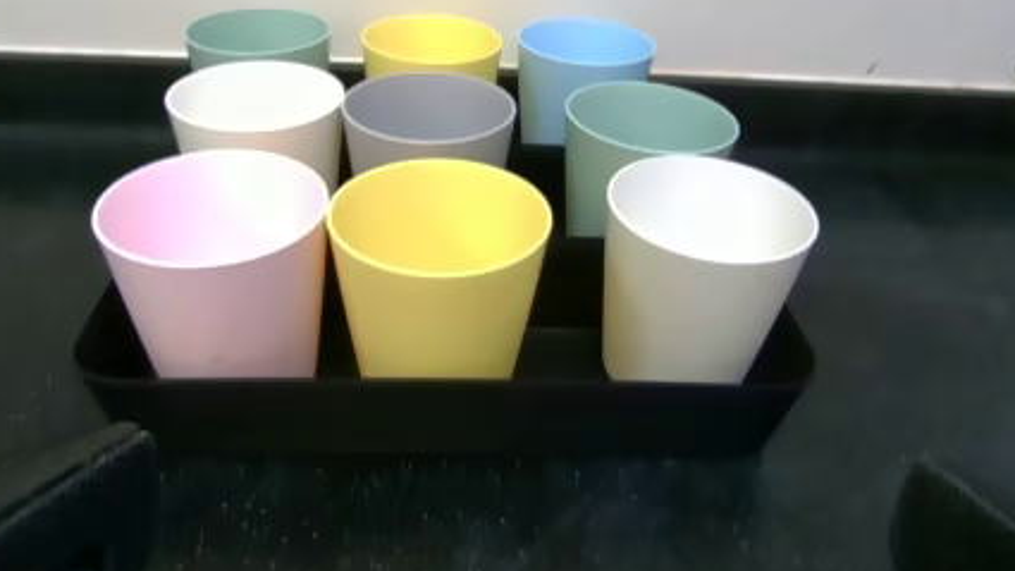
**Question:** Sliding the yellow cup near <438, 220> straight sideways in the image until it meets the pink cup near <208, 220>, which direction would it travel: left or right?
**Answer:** left

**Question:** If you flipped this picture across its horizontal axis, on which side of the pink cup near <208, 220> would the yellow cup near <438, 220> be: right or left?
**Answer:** right

